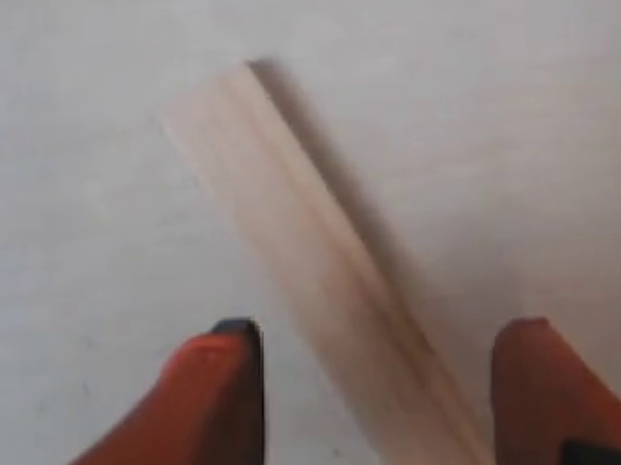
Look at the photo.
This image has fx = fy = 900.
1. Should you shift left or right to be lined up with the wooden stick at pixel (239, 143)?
left
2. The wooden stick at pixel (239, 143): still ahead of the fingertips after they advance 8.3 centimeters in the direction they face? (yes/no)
no
